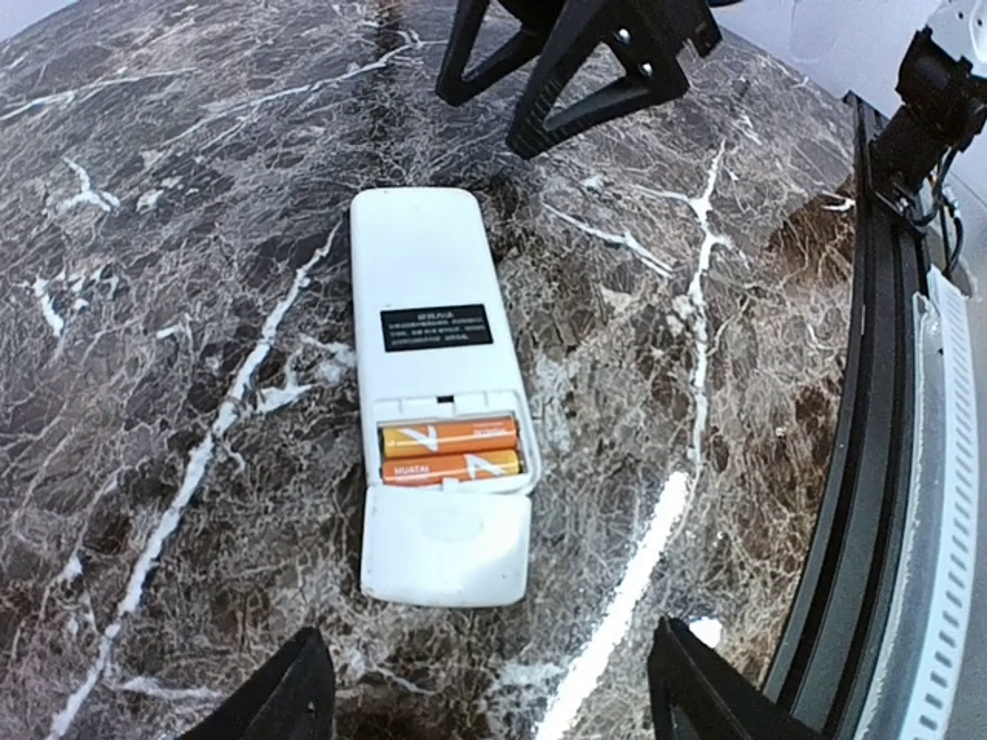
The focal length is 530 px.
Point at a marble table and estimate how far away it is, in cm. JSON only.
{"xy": [154, 232], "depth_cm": 20.1}
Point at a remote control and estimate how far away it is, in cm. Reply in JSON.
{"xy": [443, 262], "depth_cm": 19.4}
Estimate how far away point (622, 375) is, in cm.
20.6
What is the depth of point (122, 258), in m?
0.192
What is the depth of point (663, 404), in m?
0.202
